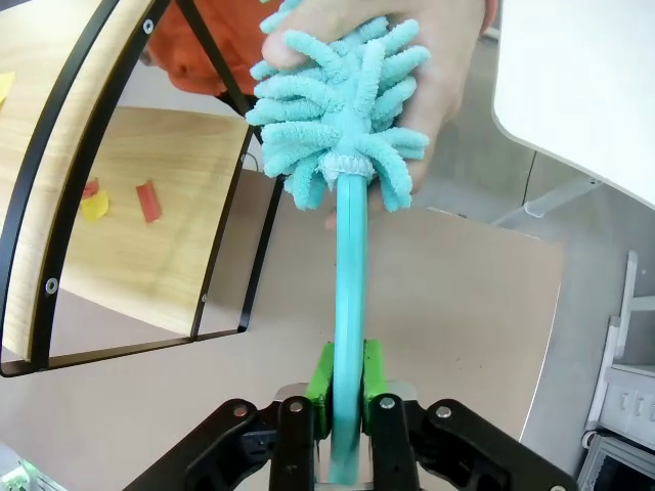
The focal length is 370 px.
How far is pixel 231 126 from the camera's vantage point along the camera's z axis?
327 mm

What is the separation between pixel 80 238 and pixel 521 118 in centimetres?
55.9

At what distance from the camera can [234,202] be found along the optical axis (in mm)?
495

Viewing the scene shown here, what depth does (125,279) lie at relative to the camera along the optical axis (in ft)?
1.082

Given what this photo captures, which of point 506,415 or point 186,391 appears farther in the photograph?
point 186,391

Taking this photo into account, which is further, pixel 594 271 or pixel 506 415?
pixel 594 271

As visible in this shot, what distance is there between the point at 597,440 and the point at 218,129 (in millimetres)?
1474

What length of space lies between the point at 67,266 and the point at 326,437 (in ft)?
1.204

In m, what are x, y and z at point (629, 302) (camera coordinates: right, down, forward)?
(1.152, 0.170, 1.023)

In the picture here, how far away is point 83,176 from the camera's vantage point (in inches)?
6.22

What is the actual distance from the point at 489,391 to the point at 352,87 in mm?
412

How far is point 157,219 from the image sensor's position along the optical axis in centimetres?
33.0

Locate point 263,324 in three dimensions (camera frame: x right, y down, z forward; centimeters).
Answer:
(-6.9, 8.7, 46.8)

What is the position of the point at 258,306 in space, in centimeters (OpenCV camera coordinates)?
(-7.6, 6.4, 47.1)

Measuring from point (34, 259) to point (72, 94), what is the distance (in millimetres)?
87

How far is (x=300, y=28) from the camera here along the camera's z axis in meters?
0.124

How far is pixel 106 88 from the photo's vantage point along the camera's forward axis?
157 mm

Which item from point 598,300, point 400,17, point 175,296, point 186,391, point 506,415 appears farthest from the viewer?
point 598,300

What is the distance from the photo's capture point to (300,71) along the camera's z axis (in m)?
0.129

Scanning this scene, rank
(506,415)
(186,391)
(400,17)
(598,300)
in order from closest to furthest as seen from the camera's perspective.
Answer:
1. (400,17)
2. (506,415)
3. (186,391)
4. (598,300)

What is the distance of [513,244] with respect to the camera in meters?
0.421

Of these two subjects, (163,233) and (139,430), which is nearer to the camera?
(163,233)

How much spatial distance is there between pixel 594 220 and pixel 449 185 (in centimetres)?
58.7
